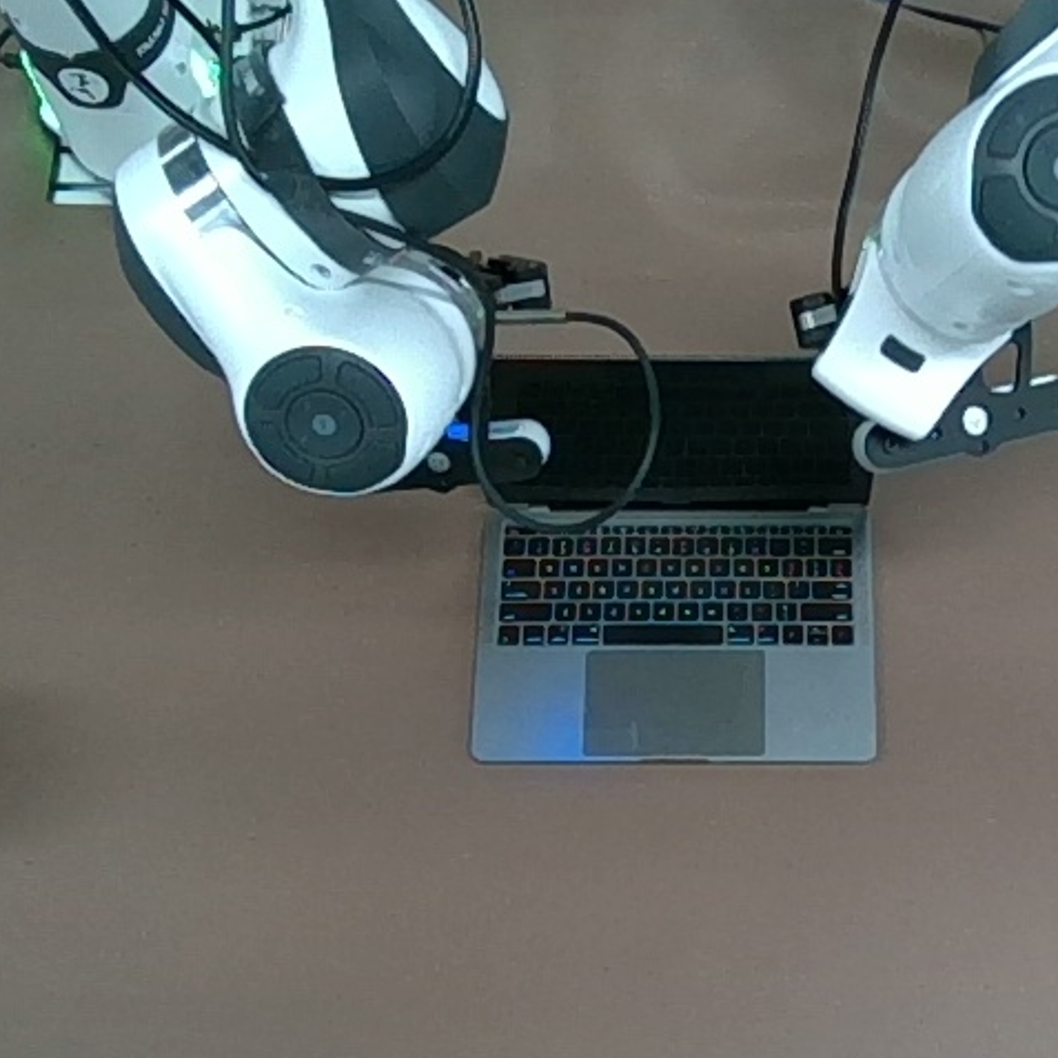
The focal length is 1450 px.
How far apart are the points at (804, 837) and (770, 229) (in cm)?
52.5
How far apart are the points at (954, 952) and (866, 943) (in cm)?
6.4
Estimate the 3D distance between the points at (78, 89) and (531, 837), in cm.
70.4
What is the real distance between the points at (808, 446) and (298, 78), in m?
0.63
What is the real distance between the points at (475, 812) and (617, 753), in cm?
11.5
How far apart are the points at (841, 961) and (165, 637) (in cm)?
57.6
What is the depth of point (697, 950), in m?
1.05
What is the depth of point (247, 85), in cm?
59.6
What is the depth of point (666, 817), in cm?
107.9
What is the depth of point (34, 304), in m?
1.22
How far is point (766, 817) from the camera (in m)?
1.08
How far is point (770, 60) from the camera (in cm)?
128.7
